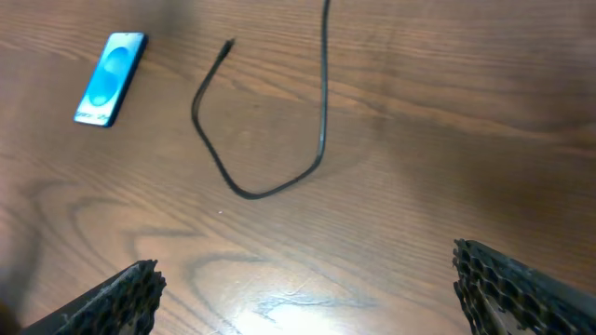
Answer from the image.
Q1. How much extra distance from the camera does the point at (99,26) have compared with the point at (450,128), in meters?
A1. approximately 0.209 meters

Q2. Tell me the distance from the viewpoint to the point at (414,75). Report lengths in meters.
A2. approximately 0.322 meters

Q3. camera distance: the point at (434,80) less than the point at (345,25)? (Y/N)
A3. Y

